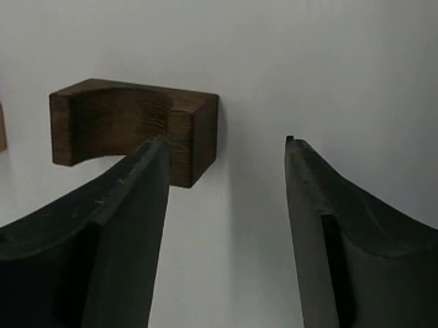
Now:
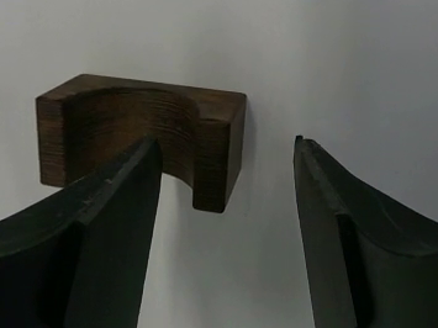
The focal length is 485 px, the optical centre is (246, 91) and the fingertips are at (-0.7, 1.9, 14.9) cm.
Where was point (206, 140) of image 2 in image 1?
[176, 127]
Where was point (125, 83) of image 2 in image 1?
[122, 85]
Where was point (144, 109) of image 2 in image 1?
[137, 106]
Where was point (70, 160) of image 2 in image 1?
[75, 144]
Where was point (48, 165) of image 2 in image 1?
[58, 148]
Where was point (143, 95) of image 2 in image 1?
[135, 94]
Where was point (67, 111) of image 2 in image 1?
[73, 105]
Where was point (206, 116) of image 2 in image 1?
[176, 108]
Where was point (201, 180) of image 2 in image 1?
[173, 161]
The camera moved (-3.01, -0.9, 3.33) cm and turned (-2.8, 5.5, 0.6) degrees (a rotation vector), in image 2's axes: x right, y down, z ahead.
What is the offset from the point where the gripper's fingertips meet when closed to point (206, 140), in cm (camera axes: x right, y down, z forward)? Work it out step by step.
Same point in image 1: (176, 127)
Lens distortion: small
With the camera's turn undone = (176, 127) rotated by (2.8, -5.5, -0.6) degrees = (128, 105)
Disparity in x = 128 - 206 = -78 px
Pixels from centre = 128 - 246 = -118 px
Depth = (focal length × move right - pixels from centre × move ahead) / disparity = (485 × (-3.01) - (-118) × 3.33) / (-78) = (-1459.85 - (-392.94)) / (-78) = -1066.91 / (-78) = 13.7 cm
Right of the camera = (x - centre x) × depth / focal length = (206 - 246) × 13.7 / 485 = -1.1 cm
Down from the camera = (y - centre y) × depth / focal length = (140 - 91) × 13.7 / 485 = 1.4 cm
Offset = (right, down, depth) - fingertips = (-1.1, 1.4, 13.7) - (-0.7, 1.9, 14.9) = (-0.4, -0.5, -1.2) cm
Would the fingertips close on that exact spot? maybe
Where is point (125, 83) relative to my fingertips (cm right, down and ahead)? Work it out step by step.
Same point in image 1: (122, 85)
Lens distortion: small
With the camera's turn undone = (122, 85) rotated by (2.8, -5.5, -0.6) degrees = (71, 62)
Disparity in x = 71 - 125 = -54 px
Pixels from centre = 71 - 246 = -175 px
Depth = (focal length × move right - pixels from centre × move ahead) / disparity = (485 × (-3.01) - (-175) × 3.33) / (-54) = (-1459.85 - (-582.75)) / (-54) = -877.1 / (-54) = 16.2 cm
Right of the camera = (x - centre x) × depth / focal length = (125 - 246) × 16.2 / 485 = -4.0 cm
Down from the camera = (y - centre y) × depth / focal length = (83 - 91) × 16.2 / 485 = -0.3 cm
Offset = (right, down, depth) - fingertips = (-4.0, -0.3, 16.2) - (-0.7, 1.9, 14.9) = (-3.3, -2.2, 1.3) cm
Would the fingertips close on that exact spot? no
